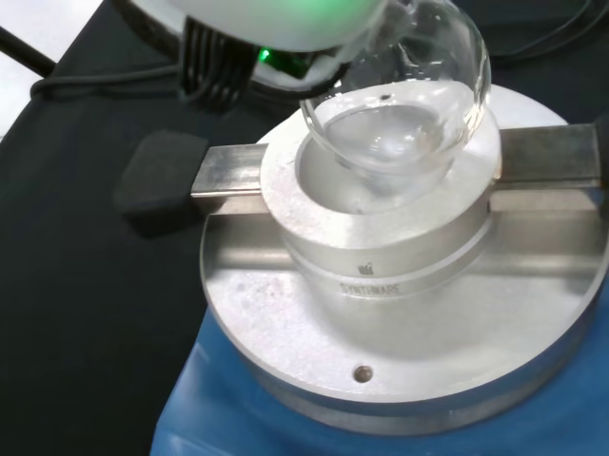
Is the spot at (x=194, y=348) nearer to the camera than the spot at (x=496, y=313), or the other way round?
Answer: spot at (x=496, y=313)
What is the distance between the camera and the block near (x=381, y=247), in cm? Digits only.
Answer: 17.1
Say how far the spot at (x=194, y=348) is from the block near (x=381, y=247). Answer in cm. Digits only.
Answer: 11.4
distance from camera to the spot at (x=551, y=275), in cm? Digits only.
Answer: 18.0
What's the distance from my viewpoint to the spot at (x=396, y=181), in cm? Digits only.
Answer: 18.9
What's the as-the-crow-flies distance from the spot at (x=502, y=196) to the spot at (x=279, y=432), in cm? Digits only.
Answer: 11.5
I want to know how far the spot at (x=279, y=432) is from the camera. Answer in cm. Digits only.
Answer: 21.3
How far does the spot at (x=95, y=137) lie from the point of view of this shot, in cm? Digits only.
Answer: 46.7
